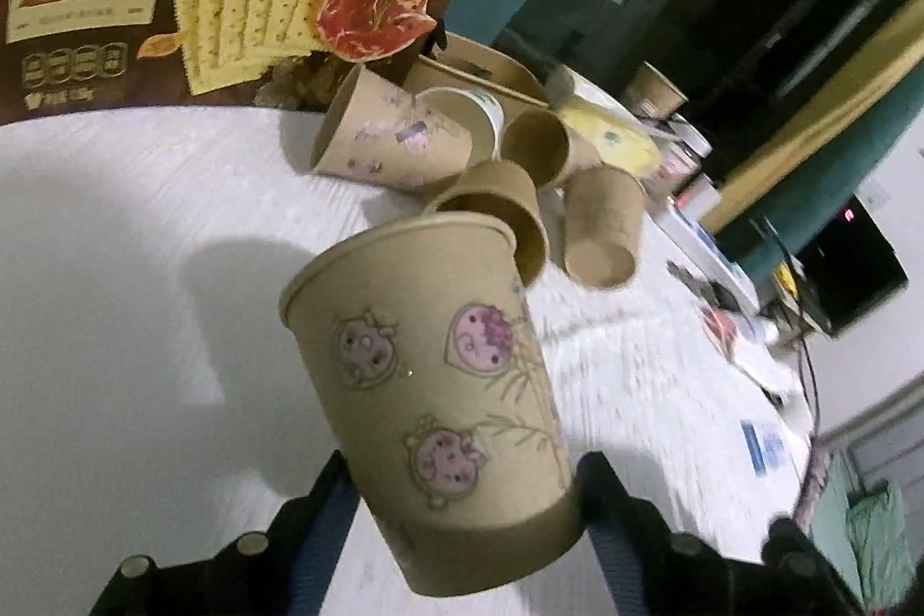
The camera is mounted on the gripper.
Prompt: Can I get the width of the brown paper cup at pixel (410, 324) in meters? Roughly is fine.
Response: 0.05 m

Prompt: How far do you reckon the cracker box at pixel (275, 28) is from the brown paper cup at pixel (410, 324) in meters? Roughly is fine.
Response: 0.25 m

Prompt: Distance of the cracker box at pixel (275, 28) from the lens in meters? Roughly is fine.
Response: 0.19 m

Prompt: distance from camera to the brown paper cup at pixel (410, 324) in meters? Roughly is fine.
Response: 0.08 m

